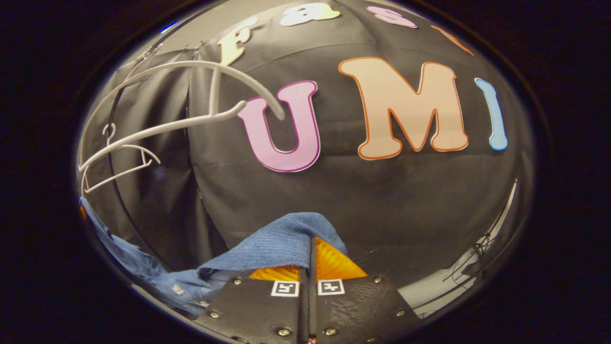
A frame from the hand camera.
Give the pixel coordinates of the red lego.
I can't answer that: there isn't a red lego in the photo.
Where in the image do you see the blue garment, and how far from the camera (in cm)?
(x=272, y=246), 10 cm
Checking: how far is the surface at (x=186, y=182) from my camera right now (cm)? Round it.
Roughly 54 cm
